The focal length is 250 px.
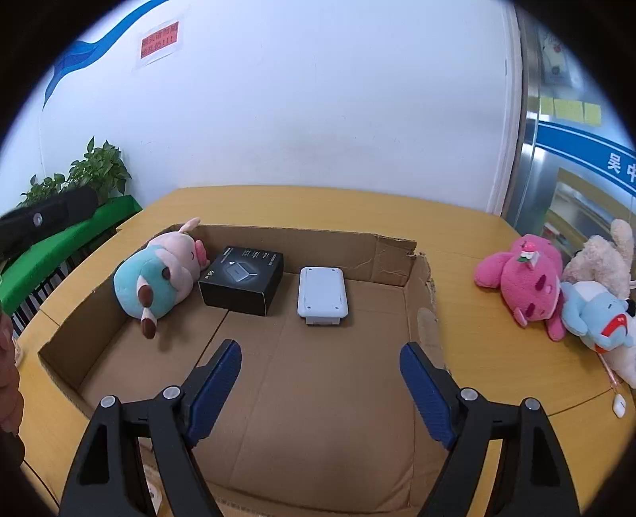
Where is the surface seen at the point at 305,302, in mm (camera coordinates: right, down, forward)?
(-19, 36, 321)

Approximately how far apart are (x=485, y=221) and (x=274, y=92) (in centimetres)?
86.5

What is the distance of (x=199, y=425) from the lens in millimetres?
63

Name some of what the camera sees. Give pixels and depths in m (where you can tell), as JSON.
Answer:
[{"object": "black carton", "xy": [243, 278], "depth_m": 0.328}, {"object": "open cardboard box", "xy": [394, 254], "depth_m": 0.372}, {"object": "pig plush", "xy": [155, 274], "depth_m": 0.275}, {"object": "blue-and-white plush", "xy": [596, 315]}, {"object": "potted plant", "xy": [95, 171]}, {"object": "pink plush", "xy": [524, 278], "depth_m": 0.300}]

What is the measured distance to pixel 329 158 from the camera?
801mm

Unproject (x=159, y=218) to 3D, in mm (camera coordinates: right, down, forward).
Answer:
(-515, -180, 649)

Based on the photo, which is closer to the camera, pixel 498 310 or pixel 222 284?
pixel 222 284

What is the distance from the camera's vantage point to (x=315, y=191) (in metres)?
0.817

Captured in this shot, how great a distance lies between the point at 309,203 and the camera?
0.714 m

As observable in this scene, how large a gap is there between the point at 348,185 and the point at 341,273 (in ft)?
1.904

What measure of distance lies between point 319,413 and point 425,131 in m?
0.867

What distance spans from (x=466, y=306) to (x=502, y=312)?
82 mm

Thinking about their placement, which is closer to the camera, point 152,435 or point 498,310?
point 152,435

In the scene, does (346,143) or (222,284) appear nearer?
(222,284)

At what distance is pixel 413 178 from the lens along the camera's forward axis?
2.617 feet

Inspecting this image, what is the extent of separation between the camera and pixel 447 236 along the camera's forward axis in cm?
58.0

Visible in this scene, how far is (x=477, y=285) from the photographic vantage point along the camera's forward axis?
1.358 feet

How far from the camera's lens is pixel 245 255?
373mm
